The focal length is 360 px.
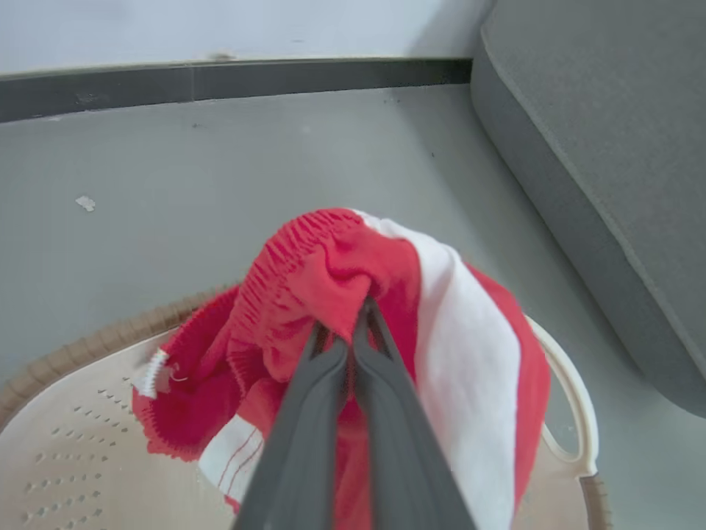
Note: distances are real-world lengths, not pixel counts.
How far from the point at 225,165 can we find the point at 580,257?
395 mm

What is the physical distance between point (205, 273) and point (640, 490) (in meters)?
0.46

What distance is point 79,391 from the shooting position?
180 millimetres

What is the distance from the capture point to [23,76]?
304 millimetres

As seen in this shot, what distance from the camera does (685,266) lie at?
30.2 cm

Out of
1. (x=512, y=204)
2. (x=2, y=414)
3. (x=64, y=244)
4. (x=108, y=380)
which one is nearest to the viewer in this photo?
(x=2, y=414)

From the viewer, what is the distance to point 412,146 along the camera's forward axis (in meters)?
0.45

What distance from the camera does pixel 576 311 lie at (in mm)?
386

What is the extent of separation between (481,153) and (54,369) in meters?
0.46

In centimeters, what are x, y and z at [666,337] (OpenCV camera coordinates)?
(29.8, 6.9, 33.2)

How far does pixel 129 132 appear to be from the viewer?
1.240ft

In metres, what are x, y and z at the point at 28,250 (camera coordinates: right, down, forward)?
(-0.275, -0.012, 0.300)

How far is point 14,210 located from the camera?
308mm

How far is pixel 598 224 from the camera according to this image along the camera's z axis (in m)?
0.35

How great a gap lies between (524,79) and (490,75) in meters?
0.04

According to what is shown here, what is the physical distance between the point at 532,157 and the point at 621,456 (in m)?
0.31

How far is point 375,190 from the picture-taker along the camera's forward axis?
0.41m

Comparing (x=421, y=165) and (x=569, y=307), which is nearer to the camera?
(x=569, y=307)

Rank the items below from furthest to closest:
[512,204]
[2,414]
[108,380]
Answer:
[512,204]
[108,380]
[2,414]

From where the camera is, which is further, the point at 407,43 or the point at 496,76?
the point at 407,43

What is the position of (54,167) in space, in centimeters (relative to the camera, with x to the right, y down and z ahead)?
(-28.2, -9.2, 33.4)

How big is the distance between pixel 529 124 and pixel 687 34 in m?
0.14

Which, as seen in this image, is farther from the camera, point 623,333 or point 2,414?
point 623,333
